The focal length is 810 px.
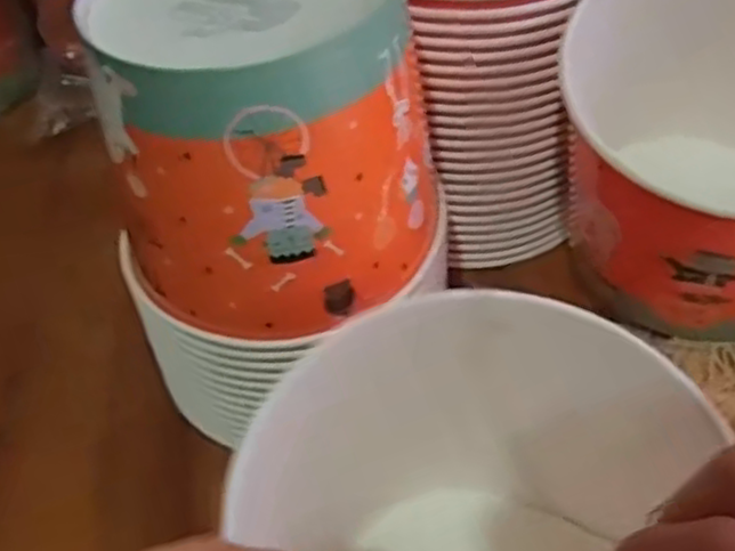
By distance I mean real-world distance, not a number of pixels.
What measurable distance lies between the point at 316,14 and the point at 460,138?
0.490 feet

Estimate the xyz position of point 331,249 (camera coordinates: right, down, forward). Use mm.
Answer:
(-15, -11, 334)

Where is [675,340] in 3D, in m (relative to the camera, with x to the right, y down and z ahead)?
(0.157, 0.032, 0.431)

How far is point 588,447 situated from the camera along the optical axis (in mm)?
330

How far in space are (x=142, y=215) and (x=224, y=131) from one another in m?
0.068

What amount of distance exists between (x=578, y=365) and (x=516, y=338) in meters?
0.026

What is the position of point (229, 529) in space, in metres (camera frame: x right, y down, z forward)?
(-0.045, 0.081, 0.265)

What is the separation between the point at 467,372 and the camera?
1.128ft

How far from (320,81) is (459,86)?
136mm

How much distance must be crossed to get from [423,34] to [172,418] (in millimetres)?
251

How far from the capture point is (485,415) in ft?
1.159

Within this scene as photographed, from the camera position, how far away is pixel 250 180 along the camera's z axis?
30.3cm

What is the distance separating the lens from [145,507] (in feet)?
1.427

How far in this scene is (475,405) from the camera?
13.88 inches

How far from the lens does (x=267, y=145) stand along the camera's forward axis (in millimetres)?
293

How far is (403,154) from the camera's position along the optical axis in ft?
1.111

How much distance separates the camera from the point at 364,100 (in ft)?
0.998

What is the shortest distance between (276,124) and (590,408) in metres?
0.161
